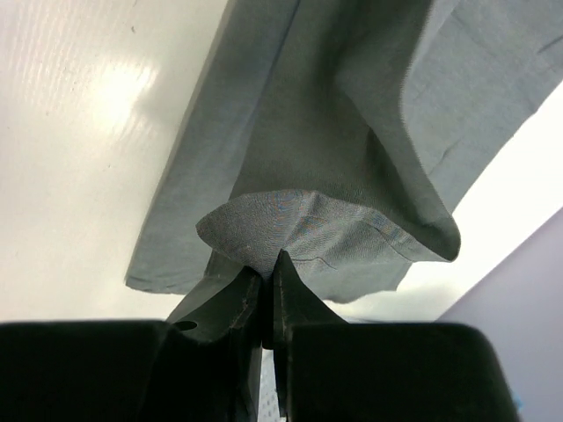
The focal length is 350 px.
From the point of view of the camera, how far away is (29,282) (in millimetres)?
279

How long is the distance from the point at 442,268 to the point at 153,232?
0.418m

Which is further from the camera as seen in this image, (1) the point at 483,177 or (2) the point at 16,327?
(1) the point at 483,177

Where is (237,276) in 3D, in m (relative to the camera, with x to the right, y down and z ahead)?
(-0.014, 0.020, 0.110)

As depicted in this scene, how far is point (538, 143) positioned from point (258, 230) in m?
0.428

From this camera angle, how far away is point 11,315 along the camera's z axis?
29.3 cm

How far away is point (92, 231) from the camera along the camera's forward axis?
0.885 feet

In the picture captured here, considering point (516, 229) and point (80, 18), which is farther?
point (516, 229)

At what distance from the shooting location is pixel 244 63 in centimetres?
22.8

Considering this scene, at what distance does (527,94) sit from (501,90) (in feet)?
0.132

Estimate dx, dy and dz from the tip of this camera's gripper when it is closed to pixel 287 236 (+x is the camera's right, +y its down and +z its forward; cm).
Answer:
(0.7, -1.0, -1.8)

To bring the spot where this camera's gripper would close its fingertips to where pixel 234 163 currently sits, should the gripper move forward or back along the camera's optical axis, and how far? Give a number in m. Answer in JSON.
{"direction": "forward", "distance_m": 0.124}

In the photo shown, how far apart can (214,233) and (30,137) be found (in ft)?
0.556

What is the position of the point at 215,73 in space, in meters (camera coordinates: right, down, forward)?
(-0.044, -0.091, 0.226)

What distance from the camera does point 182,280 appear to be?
1.092ft

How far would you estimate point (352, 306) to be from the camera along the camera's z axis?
0.484m

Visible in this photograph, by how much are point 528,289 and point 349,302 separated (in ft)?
0.999

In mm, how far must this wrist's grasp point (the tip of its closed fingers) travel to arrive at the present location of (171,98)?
142

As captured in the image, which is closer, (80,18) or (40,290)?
(80,18)

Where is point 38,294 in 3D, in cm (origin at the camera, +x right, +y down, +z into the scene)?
(-20.6, 6.8, 28.9)

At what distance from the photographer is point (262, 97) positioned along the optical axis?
245mm

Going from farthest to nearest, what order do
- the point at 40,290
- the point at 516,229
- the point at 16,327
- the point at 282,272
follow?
the point at 516,229, the point at 40,290, the point at 282,272, the point at 16,327

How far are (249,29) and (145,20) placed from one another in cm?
6.1

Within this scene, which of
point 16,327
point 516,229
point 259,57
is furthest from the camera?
point 516,229

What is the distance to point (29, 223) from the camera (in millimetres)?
248

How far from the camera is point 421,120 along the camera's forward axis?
1.016 feet

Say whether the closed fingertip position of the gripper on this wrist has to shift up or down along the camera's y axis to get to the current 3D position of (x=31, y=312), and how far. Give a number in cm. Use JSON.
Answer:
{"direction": "down", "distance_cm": 6.7}
